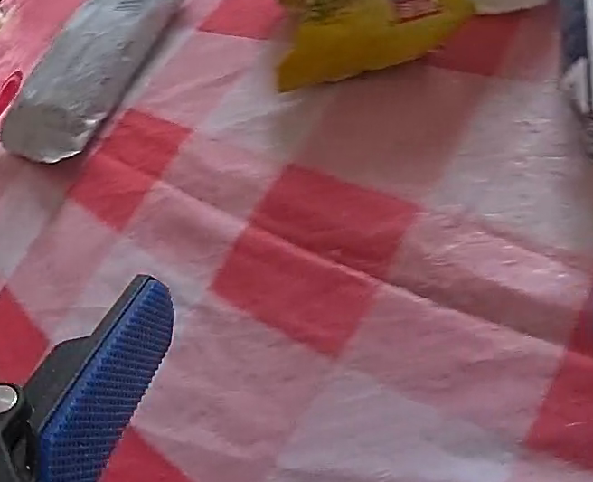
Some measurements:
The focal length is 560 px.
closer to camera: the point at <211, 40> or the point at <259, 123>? the point at <259, 123>
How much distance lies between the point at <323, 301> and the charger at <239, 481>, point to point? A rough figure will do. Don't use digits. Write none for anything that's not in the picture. none
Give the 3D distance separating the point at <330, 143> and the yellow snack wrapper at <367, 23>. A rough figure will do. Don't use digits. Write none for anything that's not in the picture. forty-six millimetres
